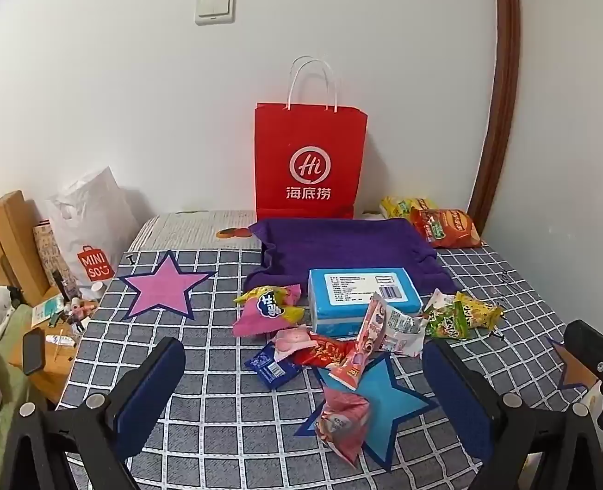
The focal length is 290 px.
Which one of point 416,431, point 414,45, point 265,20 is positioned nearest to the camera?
point 416,431

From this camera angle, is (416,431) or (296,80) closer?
(416,431)

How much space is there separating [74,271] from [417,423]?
809 millimetres

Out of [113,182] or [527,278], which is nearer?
[113,182]

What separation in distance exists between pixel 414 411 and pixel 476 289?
1.036ft

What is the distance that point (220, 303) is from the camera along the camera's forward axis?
0.431 meters

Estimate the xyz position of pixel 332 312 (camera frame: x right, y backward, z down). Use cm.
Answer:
(4.0, -36.2, 8.8)

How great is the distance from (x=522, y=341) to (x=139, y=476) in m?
0.587

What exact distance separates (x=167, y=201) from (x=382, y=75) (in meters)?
0.634

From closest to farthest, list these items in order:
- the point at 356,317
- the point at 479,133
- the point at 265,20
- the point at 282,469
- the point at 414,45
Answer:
the point at 282,469 → the point at 356,317 → the point at 265,20 → the point at 414,45 → the point at 479,133

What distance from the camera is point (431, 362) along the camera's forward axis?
94 mm

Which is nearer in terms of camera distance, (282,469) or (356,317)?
(282,469)

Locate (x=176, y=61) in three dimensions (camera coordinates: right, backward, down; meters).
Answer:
(-0.284, -0.501, -0.420)

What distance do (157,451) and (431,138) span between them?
2.864ft

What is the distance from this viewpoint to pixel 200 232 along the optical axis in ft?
2.020

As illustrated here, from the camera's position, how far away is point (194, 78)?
0.534 metres

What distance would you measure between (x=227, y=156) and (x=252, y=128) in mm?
92

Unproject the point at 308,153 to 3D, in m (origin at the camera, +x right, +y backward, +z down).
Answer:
(0.014, -0.556, -0.186)

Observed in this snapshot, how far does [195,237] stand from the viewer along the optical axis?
59.7 cm

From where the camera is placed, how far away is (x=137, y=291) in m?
0.433

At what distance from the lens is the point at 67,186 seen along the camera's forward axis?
590mm

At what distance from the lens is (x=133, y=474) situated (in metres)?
0.184

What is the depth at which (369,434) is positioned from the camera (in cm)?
25.6
